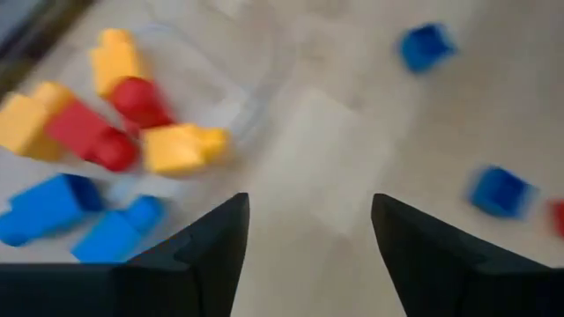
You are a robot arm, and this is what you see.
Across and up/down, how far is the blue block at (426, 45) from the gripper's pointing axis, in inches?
The gripper should go 4.4 in right and 2.6 in up.
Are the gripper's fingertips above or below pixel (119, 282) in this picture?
The gripper's fingertips appear above pixel (119, 282) in the picture.
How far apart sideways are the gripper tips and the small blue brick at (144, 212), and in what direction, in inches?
4.3 in left, roughly.
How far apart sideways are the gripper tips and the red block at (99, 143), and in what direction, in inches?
5.5 in left, roughly.
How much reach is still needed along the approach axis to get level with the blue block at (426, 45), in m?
I'd say 0.168 m.
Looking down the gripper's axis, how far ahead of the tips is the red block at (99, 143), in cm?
Still 9.3 cm.
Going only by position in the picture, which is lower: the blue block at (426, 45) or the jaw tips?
The jaw tips are lower in the picture.
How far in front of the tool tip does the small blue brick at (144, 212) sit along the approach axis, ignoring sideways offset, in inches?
About 3.0 in.
